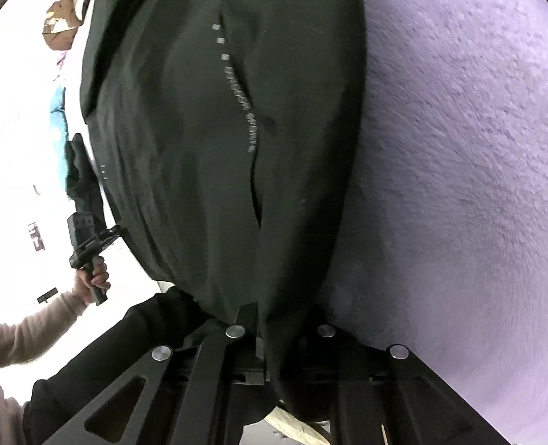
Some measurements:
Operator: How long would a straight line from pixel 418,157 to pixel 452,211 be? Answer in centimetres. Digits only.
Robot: 2.3
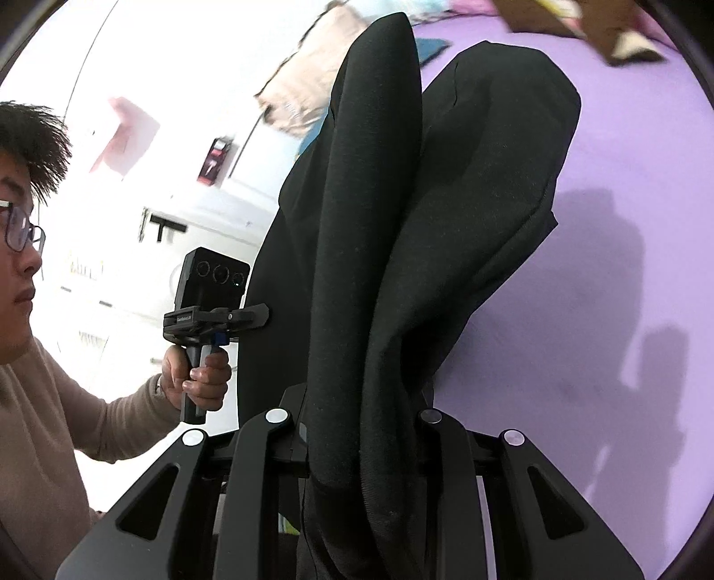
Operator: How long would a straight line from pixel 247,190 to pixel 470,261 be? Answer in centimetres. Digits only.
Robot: 112.1
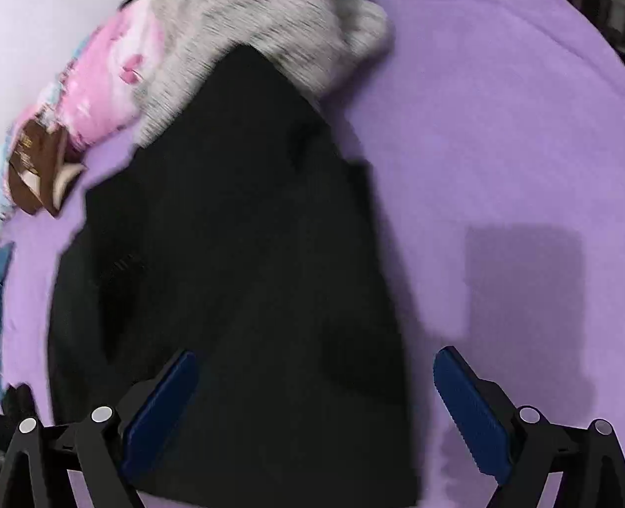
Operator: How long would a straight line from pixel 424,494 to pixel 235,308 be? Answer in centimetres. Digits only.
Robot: 21.2
